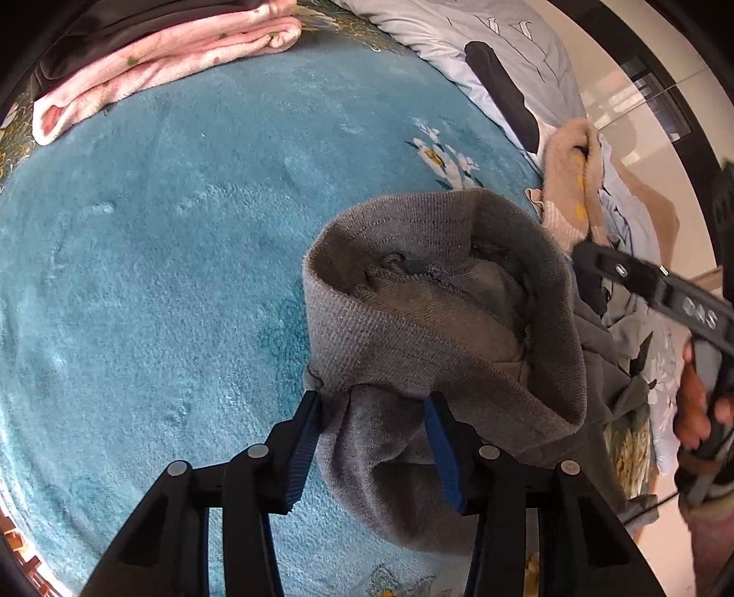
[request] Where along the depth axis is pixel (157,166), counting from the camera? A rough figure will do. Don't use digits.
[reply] twelve centimetres
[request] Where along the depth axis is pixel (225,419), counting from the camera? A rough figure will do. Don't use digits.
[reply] eleven centimetres
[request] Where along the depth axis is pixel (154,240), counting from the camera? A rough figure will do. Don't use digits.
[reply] eleven centimetres
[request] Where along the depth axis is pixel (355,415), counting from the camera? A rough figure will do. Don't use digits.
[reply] twelve centimetres
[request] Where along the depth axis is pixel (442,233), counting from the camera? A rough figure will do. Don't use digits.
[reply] fifteen centimetres
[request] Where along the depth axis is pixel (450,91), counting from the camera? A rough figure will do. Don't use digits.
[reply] thirty-three centimetres
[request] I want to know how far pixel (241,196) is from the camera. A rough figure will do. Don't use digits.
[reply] fourteen centimetres
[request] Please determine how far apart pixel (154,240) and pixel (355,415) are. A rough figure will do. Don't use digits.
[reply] fourteen centimetres
